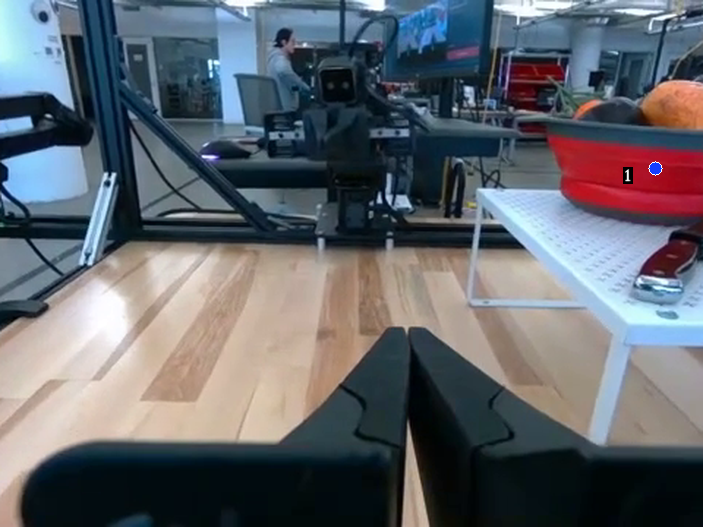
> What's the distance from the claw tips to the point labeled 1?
The distance from the fingertips to the point labeled 1 is 35.8 cm.
